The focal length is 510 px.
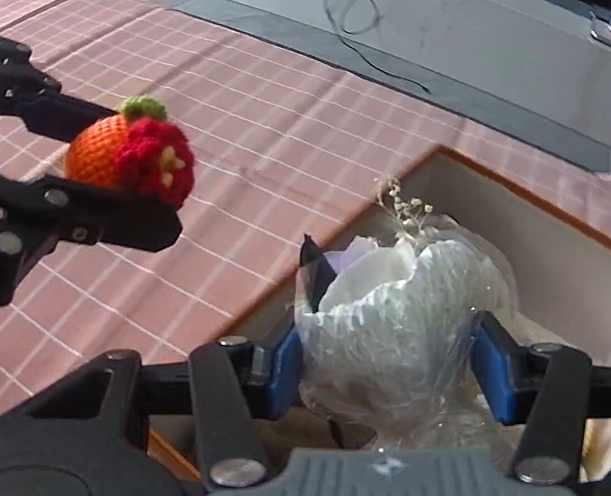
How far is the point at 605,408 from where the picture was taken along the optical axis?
79 mm

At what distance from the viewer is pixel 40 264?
396mm

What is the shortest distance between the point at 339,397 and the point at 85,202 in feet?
0.313

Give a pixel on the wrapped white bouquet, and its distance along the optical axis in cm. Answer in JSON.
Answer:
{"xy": [401, 322], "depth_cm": 12.1}

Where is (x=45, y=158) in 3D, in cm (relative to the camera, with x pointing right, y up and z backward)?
(-27.0, 8.4, -48.1)

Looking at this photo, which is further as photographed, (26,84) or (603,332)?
(603,332)

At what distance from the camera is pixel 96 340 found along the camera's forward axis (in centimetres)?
35.8

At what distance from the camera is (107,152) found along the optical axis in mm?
174

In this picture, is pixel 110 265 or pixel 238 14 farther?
pixel 238 14

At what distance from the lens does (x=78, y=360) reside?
0.345 metres

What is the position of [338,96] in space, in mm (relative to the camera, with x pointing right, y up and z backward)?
(38, 186, -624)

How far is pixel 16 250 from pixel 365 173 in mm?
437

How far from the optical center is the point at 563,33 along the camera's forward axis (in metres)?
1.291

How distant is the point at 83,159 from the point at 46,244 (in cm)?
5.1

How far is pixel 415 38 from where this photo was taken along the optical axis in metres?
1.541

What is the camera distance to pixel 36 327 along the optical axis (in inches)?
14.04

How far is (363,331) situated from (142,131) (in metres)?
0.107

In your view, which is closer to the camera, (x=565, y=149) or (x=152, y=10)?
(x=152, y=10)
